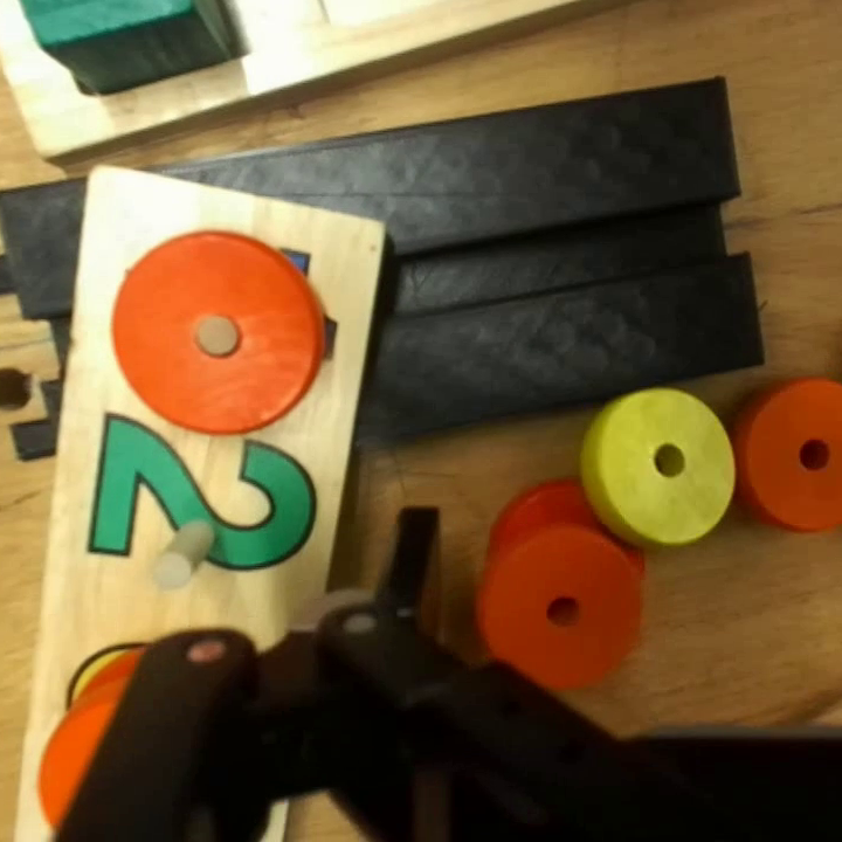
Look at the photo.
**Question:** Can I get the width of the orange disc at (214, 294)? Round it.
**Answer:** Approximately 4 cm.

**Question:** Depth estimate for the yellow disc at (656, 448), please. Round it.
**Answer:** I'd say 19 cm.

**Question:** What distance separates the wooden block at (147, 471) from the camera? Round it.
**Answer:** That's 16 cm.

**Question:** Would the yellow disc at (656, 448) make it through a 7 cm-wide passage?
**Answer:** Yes.

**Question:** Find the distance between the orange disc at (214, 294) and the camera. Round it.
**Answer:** About 15 cm from the camera.

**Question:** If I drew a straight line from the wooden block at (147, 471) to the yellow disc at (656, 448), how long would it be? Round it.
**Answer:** The distance is about 10 cm.

